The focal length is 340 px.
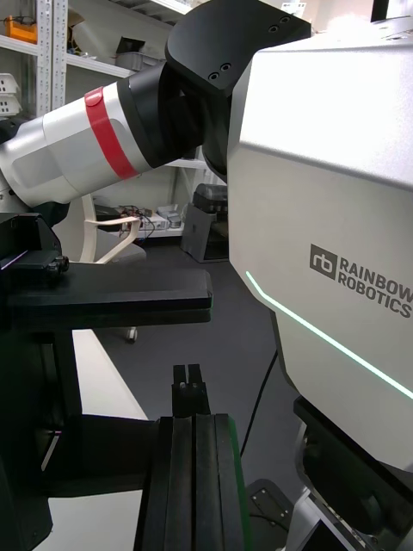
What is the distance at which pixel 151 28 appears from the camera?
8.812 feet

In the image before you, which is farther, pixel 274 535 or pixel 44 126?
pixel 274 535

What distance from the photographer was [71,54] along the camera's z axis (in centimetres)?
226.9

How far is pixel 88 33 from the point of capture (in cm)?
243.8

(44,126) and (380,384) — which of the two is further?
(44,126)

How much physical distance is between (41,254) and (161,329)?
87.01 inches

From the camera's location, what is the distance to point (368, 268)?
156 millimetres

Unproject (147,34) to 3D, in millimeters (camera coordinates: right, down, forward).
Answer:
(-450, -1923, 2682)

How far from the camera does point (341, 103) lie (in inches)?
6.06

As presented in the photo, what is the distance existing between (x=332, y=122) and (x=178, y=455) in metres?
0.150

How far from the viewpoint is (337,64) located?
0.161m

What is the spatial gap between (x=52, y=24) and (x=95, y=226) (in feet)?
4.888

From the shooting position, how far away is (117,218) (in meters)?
3.030

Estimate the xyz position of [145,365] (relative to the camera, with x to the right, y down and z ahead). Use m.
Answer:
(-0.333, 0.528, 1.947)

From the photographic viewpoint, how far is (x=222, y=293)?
2934mm

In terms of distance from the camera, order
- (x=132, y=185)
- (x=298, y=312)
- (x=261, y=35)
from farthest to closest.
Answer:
1. (x=132, y=185)
2. (x=261, y=35)
3. (x=298, y=312)

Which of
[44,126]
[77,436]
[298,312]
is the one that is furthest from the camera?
[44,126]

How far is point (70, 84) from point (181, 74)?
2.705 m

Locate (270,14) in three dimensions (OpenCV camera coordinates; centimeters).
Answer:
(5.3, -20.5, 26.2)

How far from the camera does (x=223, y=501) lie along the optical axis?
0.076 m

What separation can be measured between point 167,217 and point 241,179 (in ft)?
11.510

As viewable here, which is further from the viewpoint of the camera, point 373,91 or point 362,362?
point 362,362

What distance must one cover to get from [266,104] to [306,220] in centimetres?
6.7
